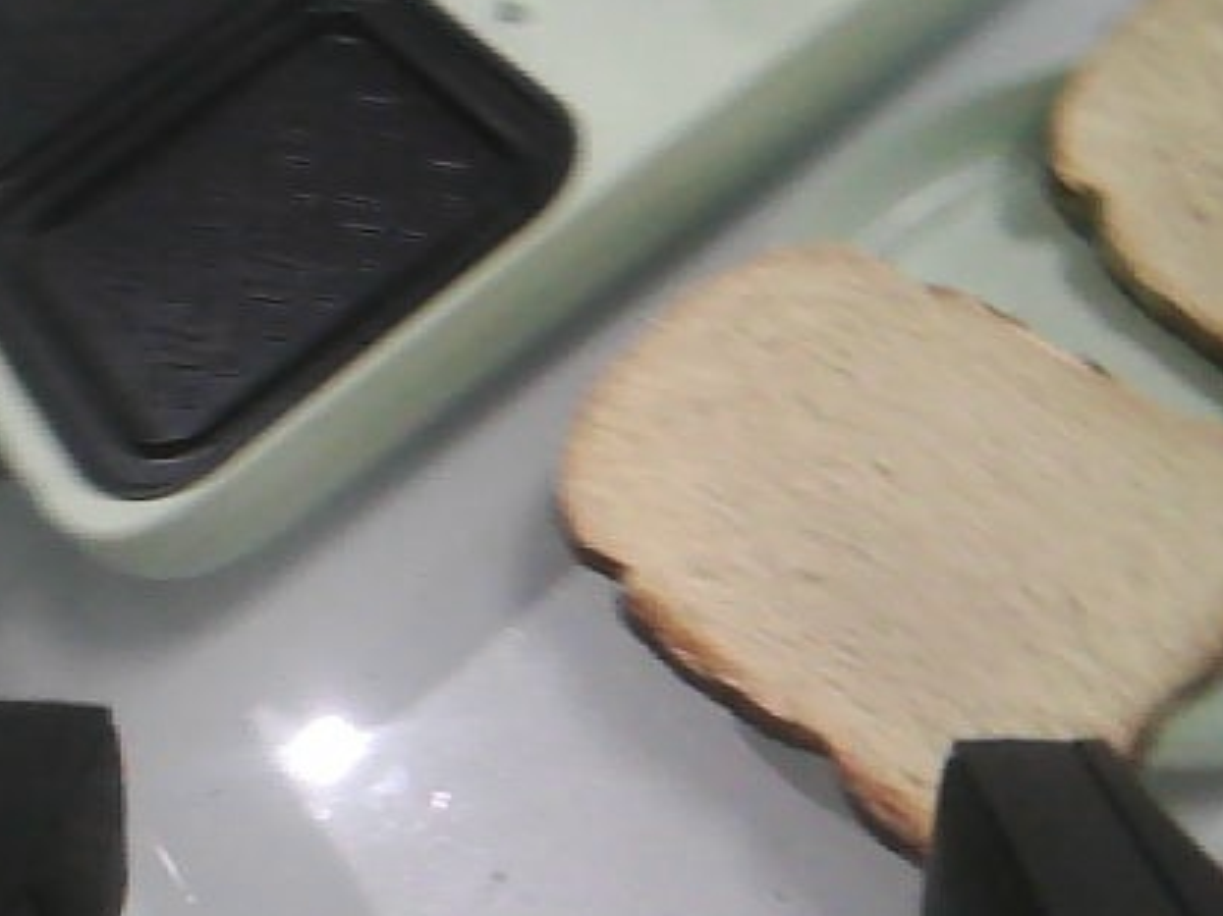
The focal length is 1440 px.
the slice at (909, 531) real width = 13.2cm
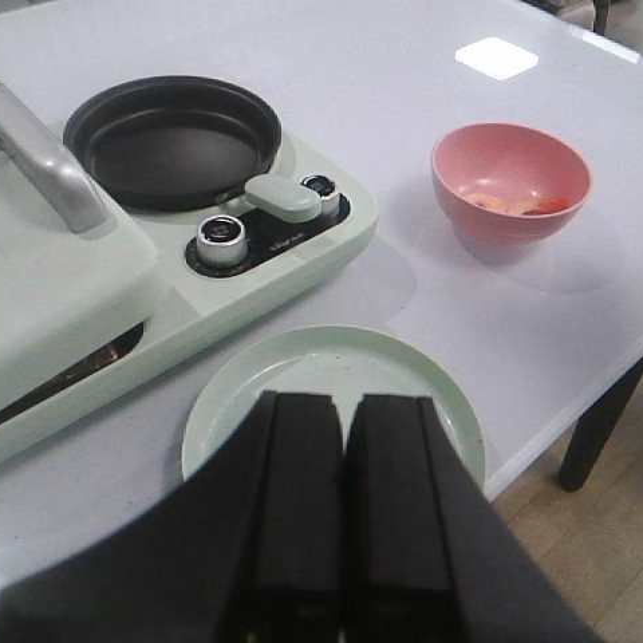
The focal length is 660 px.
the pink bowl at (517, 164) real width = 13.2cm
